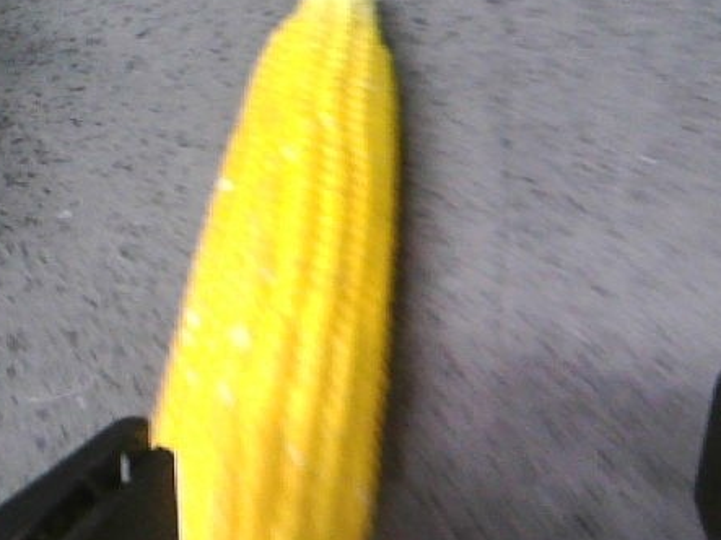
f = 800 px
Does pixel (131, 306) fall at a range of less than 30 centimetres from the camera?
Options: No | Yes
Yes

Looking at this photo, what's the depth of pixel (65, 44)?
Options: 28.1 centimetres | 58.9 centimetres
28.1 centimetres

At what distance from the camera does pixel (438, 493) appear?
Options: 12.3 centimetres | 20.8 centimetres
20.8 centimetres

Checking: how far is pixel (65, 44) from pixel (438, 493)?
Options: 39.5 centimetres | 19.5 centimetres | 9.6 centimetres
19.5 centimetres

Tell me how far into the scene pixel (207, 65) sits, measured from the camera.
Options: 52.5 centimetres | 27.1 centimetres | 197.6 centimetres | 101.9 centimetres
27.1 centimetres

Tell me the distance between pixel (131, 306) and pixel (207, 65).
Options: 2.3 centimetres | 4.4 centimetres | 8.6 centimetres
8.6 centimetres

